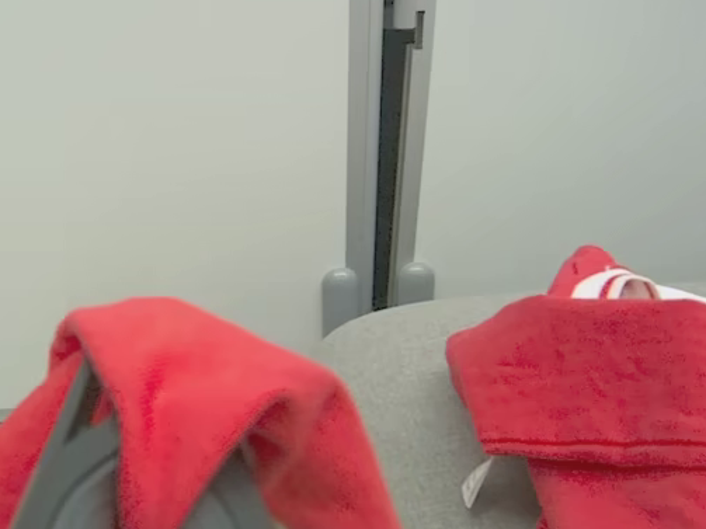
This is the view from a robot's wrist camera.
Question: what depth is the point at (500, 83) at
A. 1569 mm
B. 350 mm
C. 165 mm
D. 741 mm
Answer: D

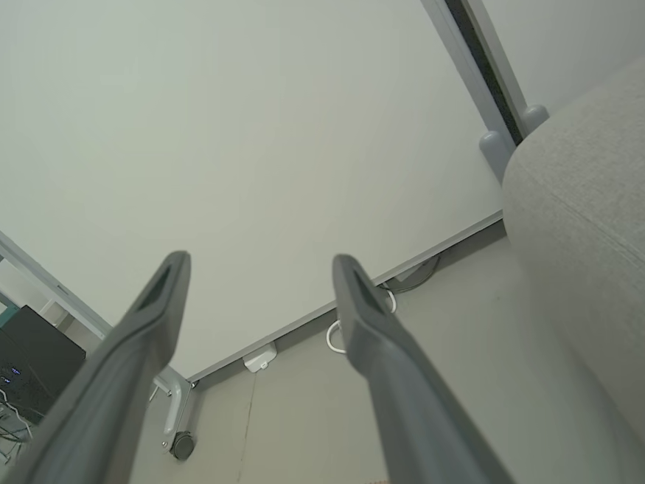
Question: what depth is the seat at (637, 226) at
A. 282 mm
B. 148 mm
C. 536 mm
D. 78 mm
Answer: A

